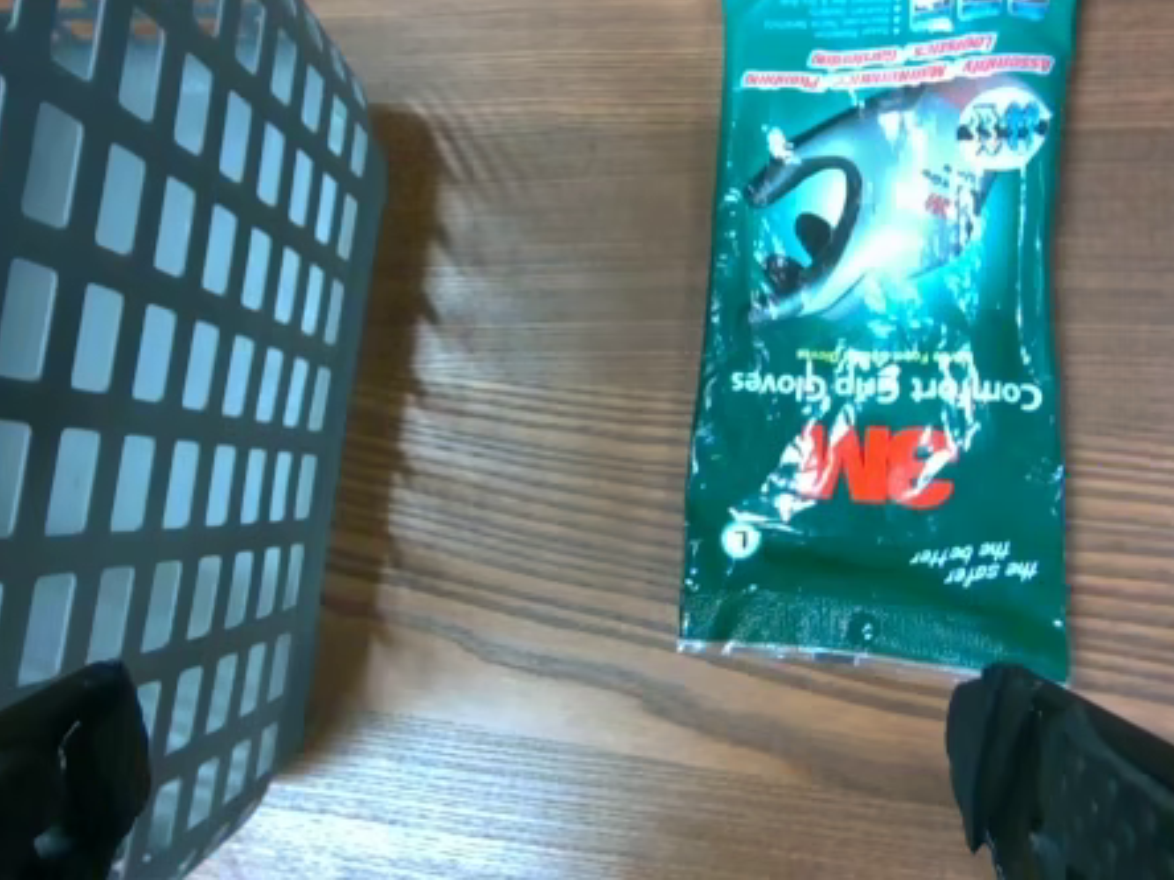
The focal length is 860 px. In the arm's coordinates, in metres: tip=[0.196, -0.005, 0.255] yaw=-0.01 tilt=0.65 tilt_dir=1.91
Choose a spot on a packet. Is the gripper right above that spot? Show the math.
Packet: pixel (879, 447)
Going straight down, the gripper lands at: (716, 583)
Gap right in the picture: about 0.063 m
Gap up in the picture: about 0.054 m
Picture right, in the arm's axes = (cos(yaw), sin(yaw)) = (cos(-0.01), sin(-0.01)) = (1.000, -0.010)
Picture up, in the arm's axes = (-sin(yaw), cos(yaw)) = (0.010, 1.000)
Move = gap right * picture right + gap up * picture up = 0.063 * (1.000, -0.010) + 0.054 * (0.010, 1.000) = (0.064, 0.053) m
Goal = tip + move = (0.196, -0.005) + (0.064, 0.053) = (0.260, 0.048) m
Length of the move = sqrt(0.064^2 + 0.053^2) = 0.083 m
Lined up (within 0.02 m)? 0.083 >= 0.02, so no
